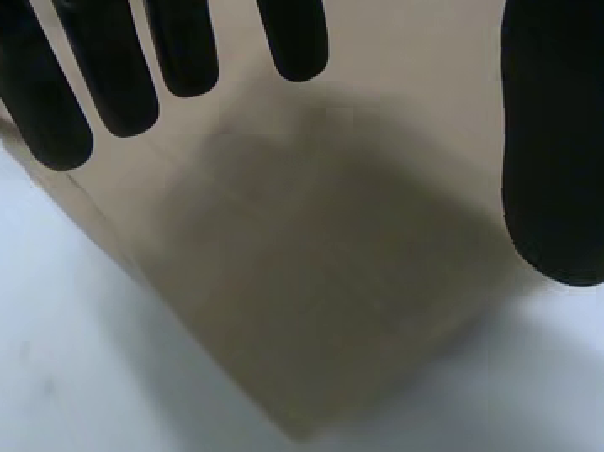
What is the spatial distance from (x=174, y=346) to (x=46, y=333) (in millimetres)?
54

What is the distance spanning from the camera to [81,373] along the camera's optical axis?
8.20 inches

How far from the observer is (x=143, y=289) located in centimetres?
22.0

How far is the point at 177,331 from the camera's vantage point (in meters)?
0.206

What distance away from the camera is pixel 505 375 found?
16.6 cm

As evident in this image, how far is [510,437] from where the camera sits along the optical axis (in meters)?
0.158

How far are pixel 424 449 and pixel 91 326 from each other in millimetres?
118

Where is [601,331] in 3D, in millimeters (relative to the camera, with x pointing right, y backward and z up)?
(73, -163, -26)

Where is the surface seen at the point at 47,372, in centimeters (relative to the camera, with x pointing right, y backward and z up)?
(-8.4, -21.4, -4.8)

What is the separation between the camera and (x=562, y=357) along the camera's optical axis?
0.533 ft

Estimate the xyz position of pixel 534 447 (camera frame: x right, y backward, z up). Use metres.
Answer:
(0.054, -0.155, -0.051)

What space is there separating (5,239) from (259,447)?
157 millimetres

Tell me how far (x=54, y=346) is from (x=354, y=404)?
0.355 ft

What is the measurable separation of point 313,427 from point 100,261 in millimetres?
109

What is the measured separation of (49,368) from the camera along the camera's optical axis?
21.4 cm

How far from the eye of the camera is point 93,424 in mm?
195

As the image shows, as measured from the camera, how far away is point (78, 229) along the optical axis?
0.256m
